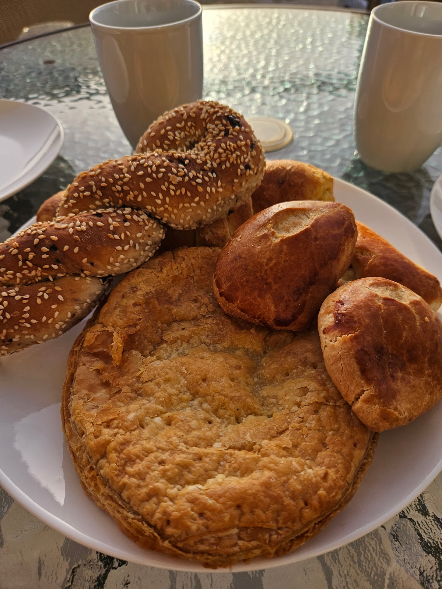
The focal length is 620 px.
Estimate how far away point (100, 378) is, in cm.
28.1
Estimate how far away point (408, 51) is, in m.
0.368
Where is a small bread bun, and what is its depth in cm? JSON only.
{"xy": [285, 263], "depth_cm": 28.7}
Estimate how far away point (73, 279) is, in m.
0.301
